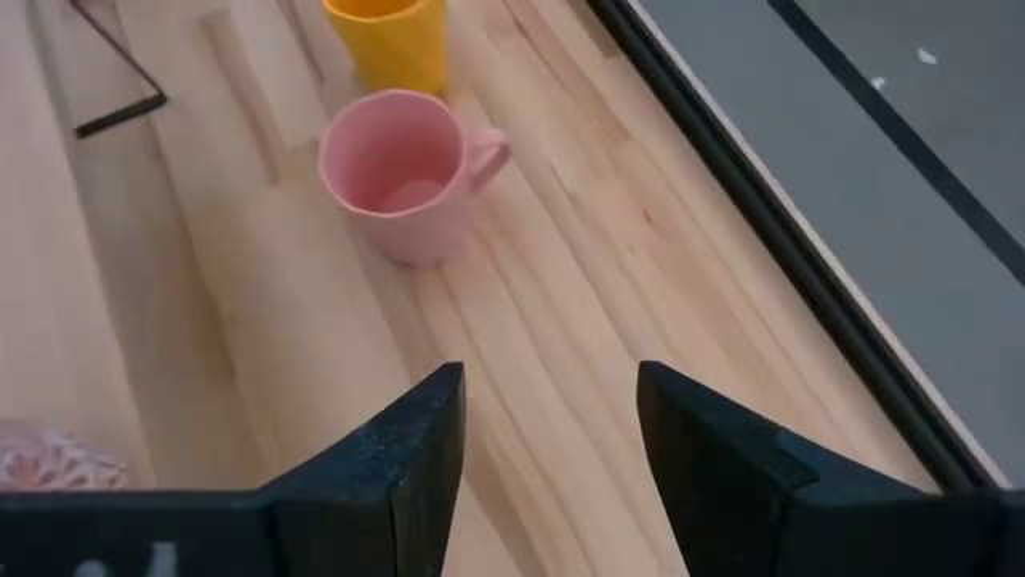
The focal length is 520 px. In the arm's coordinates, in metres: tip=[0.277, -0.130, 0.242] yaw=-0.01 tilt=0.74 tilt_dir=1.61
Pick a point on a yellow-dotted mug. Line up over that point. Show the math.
Yellow-dotted mug: at (389, 29)
Spot straight below the gripper: (538, 462)
Offset right in the picture: about -0.097 m
Offset up in the picture: about 0.276 m
Picture right, in the arm's axes = (cos(yaw), sin(yaw)) = (cos(-0.01), sin(-0.01)) = (1.000, -0.010)
Picture up, in the arm's axes = (-sin(yaw), cos(yaw)) = (0.010, 1.000)
Move = offset right * picture right + offset up * picture up = -0.097 * (1.000, -0.010) + 0.276 * (0.010, 1.000) = (-0.094, 0.277) m
Goal = tip + move = (0.277, -0.130) + (-0.094, 0.277) = (0.183, 0.147) m
Distance to move = sqrt((-0.094)^2 + 0.277^2) = 0.293 m
Already lined up (within 0.02 m)? 0.293 >= 0.02, so no
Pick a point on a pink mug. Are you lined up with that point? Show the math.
Pink mug: at (407, 170)
Spot straight below the gripper: (538, 462)
Offset right in the picture: about -0.094 m
Offset up in the picture: about 0.206 m
Picture right, in the arm's axes = (cos(yaw), sin(yaw)) = (cos(-0.01), sin(-0.01)) = (1.000, -0.010)
Picture up, in the arm's axes = (-sin(yaw), cos(yaw)) = (0.010, 1.000)
Move = offset right * picture right + offset up * picture up = -0.094 * (1.000, -0.010) + 0.206 * (0.010, 1.000) = (-0.092, 0.207) m
Goal = tip + move = (0.277, -0.130) + (-0.092, 0.207) = (0.185, 0.077) m
Distance to move = sqrt((-0.092)^2 + 0.207^2) = 0.227 m
Lined up (within 0.02 m)? 0.227 >= 0.02, so no
